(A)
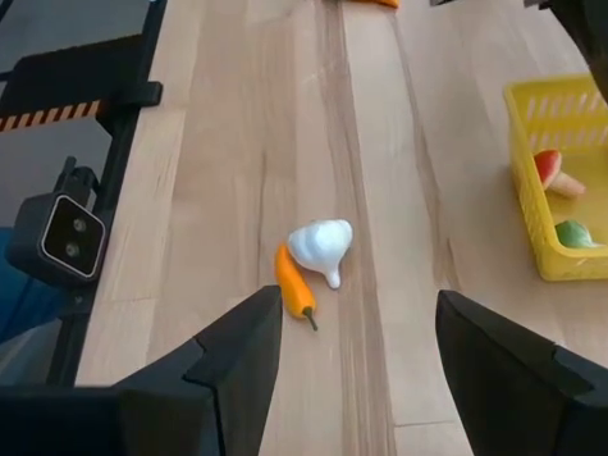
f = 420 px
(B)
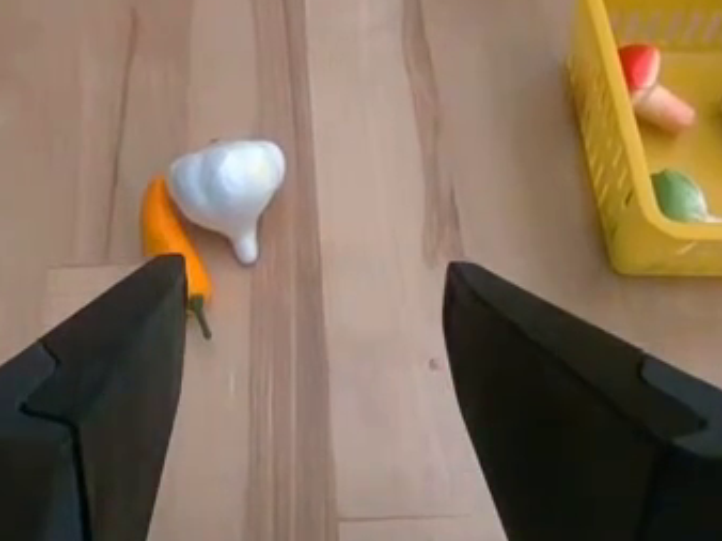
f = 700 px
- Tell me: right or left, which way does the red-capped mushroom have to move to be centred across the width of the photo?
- left
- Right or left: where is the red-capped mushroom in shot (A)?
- right
